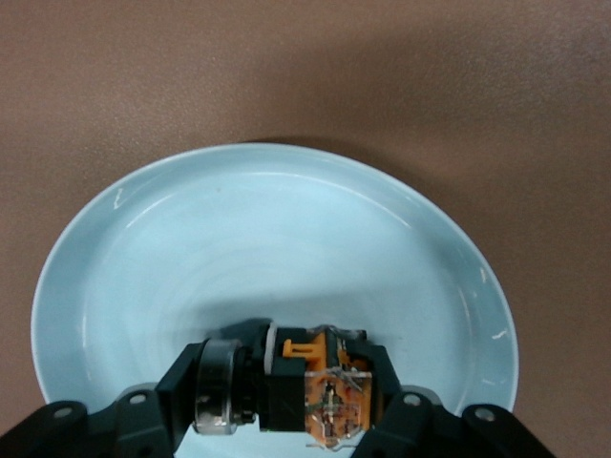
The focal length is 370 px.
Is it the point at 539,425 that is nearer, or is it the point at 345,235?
the point at 345,235

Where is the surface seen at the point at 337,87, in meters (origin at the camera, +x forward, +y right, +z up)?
(0.126, 0.010, 0.050)

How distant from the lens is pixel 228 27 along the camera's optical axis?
4.80 inches

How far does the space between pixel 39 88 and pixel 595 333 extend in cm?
23.4

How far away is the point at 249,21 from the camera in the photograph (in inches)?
4.77

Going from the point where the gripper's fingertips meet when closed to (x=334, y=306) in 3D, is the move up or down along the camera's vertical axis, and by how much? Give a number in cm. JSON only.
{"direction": "up", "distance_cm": 3.3}

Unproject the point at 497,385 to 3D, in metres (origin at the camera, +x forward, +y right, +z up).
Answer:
(0.139, 0.072, -0.058)

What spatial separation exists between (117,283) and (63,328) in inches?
1.17

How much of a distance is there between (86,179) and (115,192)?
0.94 inches

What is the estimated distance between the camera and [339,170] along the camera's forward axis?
120mm

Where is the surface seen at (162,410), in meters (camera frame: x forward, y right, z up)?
(0.112, -0.044, -0.054)

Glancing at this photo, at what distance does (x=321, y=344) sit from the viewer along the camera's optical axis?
136mm

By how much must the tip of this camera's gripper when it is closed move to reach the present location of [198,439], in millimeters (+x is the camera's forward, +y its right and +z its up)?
(9, -42, -35)

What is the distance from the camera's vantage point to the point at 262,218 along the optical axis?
13.5 centimetres

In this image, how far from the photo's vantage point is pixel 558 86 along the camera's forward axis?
12.2cm

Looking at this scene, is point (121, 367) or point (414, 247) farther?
point (121, 367)

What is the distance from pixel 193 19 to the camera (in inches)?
4.80

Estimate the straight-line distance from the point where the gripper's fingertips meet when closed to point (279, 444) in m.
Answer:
0.037

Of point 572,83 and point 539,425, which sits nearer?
point 572,83

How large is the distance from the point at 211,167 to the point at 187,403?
8.4 cm

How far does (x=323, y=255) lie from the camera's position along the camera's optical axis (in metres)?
0.138

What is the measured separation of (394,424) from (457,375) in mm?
63

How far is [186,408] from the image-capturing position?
131mm

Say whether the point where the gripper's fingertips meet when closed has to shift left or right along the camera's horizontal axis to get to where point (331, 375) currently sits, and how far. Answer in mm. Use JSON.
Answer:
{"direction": "right", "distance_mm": 18}

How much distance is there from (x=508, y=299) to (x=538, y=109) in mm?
72
